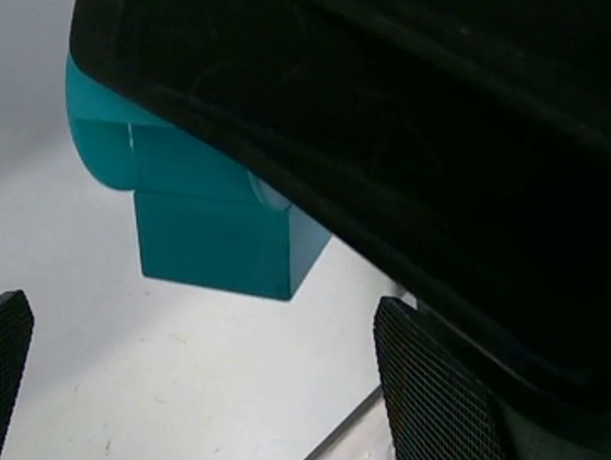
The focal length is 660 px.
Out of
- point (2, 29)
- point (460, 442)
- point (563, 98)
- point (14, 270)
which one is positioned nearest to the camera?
point (563, 98)

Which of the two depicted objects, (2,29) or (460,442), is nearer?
(460,442)

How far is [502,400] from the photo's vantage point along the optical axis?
0.093 metres

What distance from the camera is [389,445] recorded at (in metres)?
0.468

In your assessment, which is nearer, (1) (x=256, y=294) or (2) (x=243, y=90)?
(2) (x=243, y=90)

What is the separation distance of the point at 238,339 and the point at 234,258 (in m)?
0.206

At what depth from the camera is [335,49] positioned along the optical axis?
73 millimetres

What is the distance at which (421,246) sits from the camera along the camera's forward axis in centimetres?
7.4

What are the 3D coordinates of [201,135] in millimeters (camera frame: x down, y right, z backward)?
(-12, -13, -84)

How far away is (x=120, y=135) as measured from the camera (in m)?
0.103

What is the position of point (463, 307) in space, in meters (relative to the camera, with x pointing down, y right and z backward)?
(0.008, 0.016, -0.070)

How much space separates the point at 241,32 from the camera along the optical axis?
76mm

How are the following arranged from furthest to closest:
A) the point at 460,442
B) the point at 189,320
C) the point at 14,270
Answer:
the point at 189,320 → the point at 14,270 → the point at 460,442

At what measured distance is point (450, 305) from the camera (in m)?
0.071

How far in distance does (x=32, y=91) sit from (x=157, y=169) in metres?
0.118

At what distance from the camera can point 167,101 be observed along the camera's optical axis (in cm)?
8.4

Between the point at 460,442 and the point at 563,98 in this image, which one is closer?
the point at 563,98

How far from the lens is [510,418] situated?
0.087m

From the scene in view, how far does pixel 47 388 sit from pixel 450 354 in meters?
0.174

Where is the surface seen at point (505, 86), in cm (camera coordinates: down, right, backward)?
(-1.3, 1.9, -6.4)

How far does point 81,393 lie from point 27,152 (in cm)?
9.8

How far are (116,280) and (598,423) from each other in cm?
19.5

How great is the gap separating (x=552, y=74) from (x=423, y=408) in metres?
0.073
